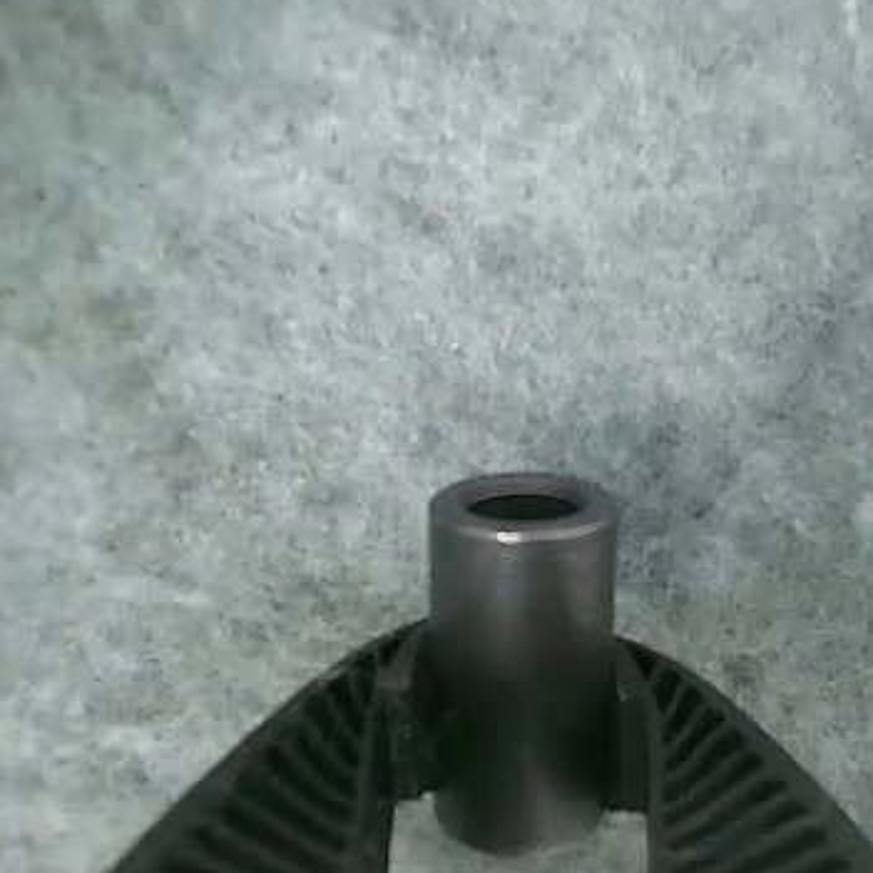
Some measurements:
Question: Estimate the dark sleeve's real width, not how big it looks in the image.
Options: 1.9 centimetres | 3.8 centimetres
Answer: 1.9 centimetres

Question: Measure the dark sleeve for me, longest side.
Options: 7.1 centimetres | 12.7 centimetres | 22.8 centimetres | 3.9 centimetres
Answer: 3.9 centimetres

